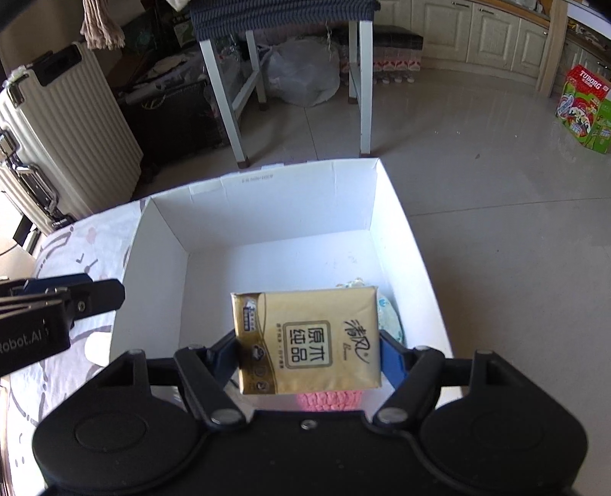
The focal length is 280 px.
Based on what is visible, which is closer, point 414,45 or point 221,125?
point 221,125

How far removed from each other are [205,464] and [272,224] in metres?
0.319

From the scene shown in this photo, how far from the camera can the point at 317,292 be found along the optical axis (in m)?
0.124

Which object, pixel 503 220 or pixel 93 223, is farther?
pixel 503 220

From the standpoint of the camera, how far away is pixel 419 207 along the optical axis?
606mm

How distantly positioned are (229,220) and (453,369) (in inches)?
11.93

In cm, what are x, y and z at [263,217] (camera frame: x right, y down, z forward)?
(-5.8, -5.7, 33.5)

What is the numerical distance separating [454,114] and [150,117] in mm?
1015

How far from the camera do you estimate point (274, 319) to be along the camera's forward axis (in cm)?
12.0

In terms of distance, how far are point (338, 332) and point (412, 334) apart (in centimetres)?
15.3

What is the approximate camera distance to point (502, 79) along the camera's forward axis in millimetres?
1069

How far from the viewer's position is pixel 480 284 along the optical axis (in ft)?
1.615

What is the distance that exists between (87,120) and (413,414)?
77.0 cm

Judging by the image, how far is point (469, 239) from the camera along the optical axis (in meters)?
0.549

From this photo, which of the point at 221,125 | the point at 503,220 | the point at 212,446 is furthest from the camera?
the point at 221,125

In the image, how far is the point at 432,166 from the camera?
0.679 meters

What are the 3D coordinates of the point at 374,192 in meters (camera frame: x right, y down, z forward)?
(0.073, -0.084, 0.318)

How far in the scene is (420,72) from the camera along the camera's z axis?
1048mm

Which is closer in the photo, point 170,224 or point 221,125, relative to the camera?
point 170,224

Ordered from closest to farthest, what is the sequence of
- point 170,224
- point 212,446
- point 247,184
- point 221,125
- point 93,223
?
point 212,446, point 247,184, point 170,224, point 93,223, point 221,125

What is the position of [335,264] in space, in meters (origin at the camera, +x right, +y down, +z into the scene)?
(0.029, -0.001, 0.347)

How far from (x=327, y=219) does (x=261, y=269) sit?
102 mm

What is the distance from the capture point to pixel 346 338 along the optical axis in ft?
0.390
